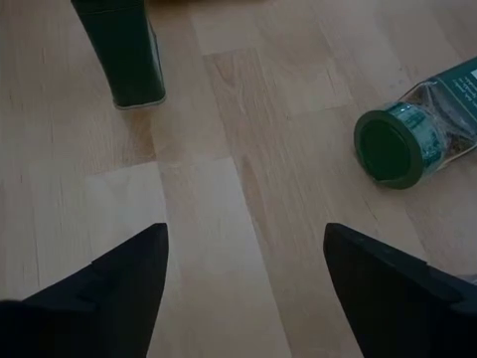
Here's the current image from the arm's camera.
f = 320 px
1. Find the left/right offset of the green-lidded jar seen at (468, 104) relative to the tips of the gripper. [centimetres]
Right: 11.4 cm
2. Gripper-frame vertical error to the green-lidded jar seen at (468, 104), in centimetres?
Up: 3.5 cm
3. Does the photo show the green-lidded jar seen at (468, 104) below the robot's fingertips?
No
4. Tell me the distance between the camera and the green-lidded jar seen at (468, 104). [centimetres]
15.7 cm
